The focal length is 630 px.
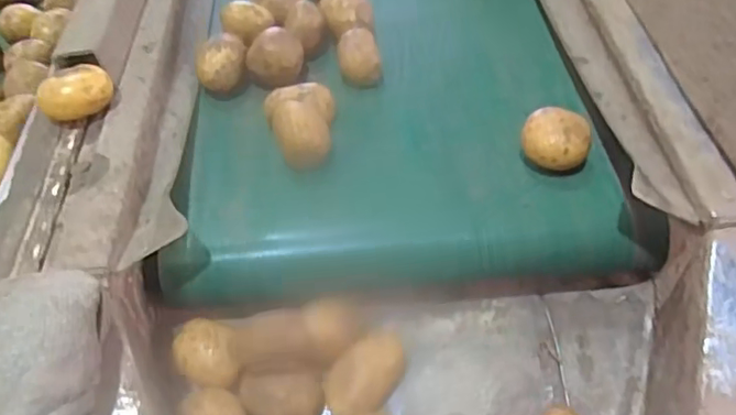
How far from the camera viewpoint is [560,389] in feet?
1.643

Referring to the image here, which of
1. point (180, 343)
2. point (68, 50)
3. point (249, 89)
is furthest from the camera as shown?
point (249, 89)

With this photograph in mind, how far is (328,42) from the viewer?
65.8cm

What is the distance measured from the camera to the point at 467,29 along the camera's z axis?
2.265 feet

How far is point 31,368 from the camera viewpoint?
0.332 metres

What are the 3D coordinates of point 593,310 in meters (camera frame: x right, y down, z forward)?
(0.192, 0.089, 0.528)

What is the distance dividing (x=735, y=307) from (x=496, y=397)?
0.189m

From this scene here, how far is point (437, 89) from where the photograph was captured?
615 mm

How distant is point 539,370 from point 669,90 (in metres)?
0.246

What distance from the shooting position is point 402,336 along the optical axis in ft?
1.685

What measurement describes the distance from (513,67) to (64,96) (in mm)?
406

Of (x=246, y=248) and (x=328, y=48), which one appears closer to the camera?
(x=246, y=248)

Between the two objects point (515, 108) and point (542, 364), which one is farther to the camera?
point (515, 108)

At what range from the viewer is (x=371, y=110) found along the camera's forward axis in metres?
0.598

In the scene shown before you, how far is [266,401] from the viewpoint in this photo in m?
0.462

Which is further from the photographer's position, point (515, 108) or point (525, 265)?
point (515, 108)

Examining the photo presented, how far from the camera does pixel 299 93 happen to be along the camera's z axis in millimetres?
560

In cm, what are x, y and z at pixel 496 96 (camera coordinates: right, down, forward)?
(12.0, -10.2, 59.6)

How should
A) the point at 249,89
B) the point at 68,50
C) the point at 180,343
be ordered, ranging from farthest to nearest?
the point at 249,89 > the point at 68,50 > the point at 180,343

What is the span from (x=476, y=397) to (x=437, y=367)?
0.040m

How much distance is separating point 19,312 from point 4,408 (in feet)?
0.177

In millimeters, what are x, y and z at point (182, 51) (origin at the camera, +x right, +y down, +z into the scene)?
(-184, -153, 638)

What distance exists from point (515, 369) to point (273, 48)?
1.175 feet
